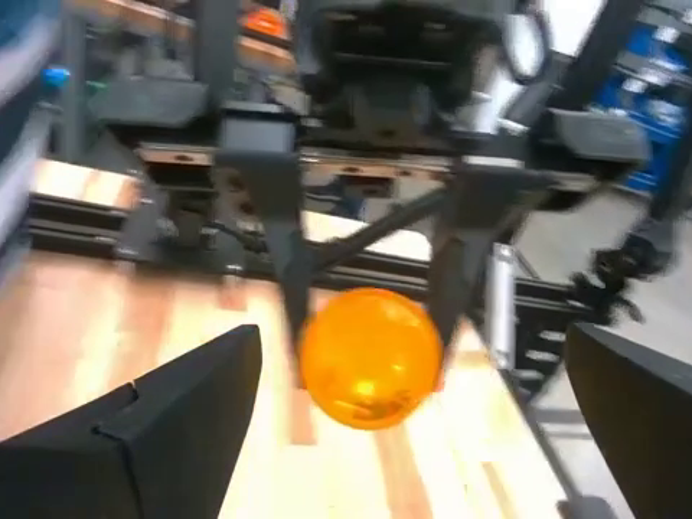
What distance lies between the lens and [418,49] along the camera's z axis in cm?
13.5

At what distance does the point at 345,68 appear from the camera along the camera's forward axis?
0.486ft

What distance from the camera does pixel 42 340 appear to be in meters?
0.41

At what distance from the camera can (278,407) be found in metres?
0.42

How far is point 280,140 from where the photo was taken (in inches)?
5.92

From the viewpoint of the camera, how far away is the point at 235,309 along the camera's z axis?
1.686 feet

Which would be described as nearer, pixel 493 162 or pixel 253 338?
pixel 253 338

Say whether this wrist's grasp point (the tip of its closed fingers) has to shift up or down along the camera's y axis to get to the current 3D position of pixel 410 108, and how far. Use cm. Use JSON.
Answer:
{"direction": "up", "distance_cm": 6.9}

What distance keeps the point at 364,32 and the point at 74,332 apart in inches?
15.97

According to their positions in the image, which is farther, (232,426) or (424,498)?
(424,498)

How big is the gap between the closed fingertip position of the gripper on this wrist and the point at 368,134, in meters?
0.08

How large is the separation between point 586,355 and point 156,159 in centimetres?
14.1

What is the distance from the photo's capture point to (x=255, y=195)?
15.3 cm

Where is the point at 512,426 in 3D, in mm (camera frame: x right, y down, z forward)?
(177, 177, 481)

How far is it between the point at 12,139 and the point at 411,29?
314mm

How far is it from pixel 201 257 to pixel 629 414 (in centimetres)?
50.2

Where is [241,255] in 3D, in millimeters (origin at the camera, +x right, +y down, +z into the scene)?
(-121, -4, 557)

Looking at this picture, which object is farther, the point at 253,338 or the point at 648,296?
the point at 648,296

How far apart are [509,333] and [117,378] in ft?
1.46

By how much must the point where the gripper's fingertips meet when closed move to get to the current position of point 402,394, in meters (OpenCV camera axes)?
(0.000, 0.022, 0.035)

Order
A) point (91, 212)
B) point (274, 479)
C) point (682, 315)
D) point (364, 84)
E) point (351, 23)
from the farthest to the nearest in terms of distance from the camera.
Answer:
point (682, 315) > point (91, 212) > point (274, 479) > point (364, 84) > point (351, 23)

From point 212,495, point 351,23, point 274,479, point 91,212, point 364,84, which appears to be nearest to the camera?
point 212,495

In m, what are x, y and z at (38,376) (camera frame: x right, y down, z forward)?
(-0.241, 0.092, 0.379)

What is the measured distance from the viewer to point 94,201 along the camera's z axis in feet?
1.95

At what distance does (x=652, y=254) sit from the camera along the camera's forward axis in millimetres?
617

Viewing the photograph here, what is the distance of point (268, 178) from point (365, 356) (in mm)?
63

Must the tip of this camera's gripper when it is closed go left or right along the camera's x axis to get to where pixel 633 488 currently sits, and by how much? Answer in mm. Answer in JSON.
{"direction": "right", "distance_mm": 34}
